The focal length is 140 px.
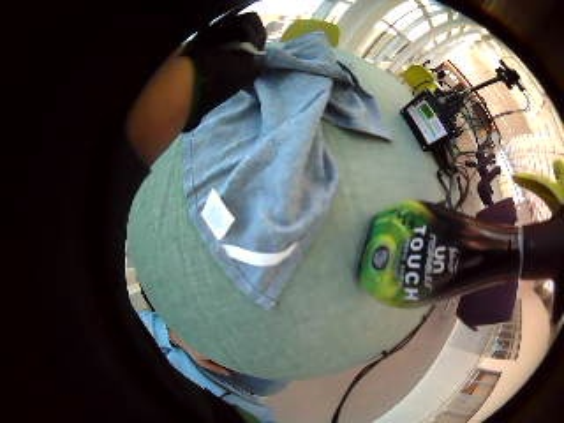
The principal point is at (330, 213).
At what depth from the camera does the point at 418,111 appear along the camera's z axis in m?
0.251

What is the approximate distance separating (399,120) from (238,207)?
0.375 metres

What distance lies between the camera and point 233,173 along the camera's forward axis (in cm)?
11.5

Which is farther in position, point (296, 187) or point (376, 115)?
point (376, 115)

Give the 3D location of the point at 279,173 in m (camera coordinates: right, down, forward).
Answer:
(-0.046, -0.036, 0.123)

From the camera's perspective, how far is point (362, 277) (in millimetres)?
148

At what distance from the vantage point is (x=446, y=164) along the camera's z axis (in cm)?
30.0

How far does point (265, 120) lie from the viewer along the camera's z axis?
5.27 inches

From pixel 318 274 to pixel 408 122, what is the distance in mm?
393

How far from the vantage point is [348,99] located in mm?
204

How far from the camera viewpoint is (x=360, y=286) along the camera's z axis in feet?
0.542

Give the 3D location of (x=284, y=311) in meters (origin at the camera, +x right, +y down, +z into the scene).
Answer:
(-0.050, 0.107, 0.129)

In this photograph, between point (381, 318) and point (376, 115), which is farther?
point (376, 115)

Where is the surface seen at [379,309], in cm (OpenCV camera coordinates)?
(7.0, 13.7, 16.9)

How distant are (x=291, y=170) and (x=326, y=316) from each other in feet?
0.541

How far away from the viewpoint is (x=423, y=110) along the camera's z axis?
0.779 feet

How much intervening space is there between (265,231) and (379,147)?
0.225 metres

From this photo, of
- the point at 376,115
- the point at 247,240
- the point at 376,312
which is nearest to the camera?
the point at 247,240

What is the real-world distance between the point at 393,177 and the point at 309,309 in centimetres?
23.2

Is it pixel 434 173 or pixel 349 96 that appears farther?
pixel 434 173

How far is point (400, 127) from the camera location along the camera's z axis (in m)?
0.276

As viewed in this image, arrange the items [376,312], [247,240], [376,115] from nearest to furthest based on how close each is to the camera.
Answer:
[247,240]
[376,312]
[376,115]

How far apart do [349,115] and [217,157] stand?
19.2 centimetres
